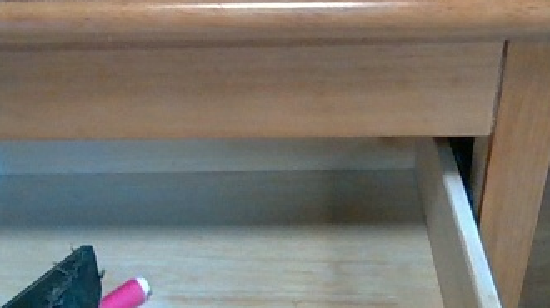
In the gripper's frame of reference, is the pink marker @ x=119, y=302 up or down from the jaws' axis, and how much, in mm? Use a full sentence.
Viewed through the wrist-mounted camera, the pink marker @ x=119, y=302 is displaced vertically from the gripper's boresight by 232 millimeters down.

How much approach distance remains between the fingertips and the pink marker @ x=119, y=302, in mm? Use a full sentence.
The approach depth from the fingertips to the pink marker @ x=119, y=302 is about 218 millimeters.

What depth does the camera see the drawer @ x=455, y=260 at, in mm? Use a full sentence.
In camera coordinates, the drawer @ x=455, y=260 has a depth of 368 millimeters.

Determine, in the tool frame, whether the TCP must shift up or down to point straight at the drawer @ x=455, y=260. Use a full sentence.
For pointing at the drawer @ x=455, y=260, the required vertical shift in the gripper's own frame is down.

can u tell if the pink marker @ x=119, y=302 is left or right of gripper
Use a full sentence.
Compared with the jaws, the pink marker @ x=119, y=302 is off to the left.

